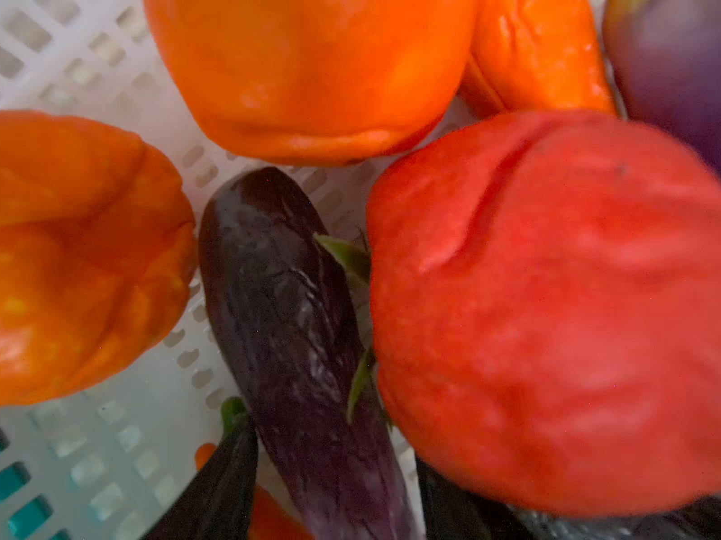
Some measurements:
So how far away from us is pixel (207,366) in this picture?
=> Close to 111 mm.
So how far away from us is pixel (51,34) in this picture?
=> Close to 74 mm.
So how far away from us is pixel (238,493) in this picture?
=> Close to 77 mm.
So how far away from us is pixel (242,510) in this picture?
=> Close to 80 mm.
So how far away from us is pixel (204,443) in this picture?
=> Close to 110 mm.
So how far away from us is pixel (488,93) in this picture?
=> Close to 89 mm.
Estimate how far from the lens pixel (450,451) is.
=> The depth is 57 mm.
